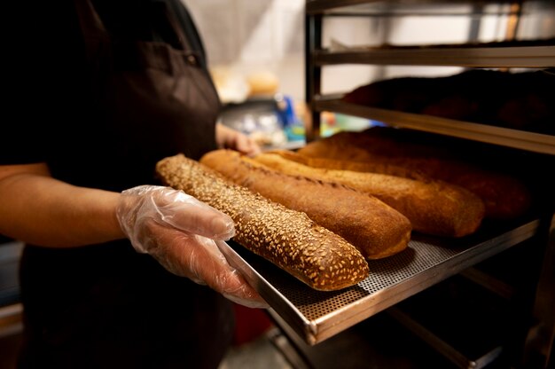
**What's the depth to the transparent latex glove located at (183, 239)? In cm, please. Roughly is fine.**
About 52 centimeters.

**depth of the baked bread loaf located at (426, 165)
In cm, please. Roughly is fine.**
About 62 centimeters.

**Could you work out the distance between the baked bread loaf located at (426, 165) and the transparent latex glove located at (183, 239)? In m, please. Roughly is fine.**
About 0.32 meters.

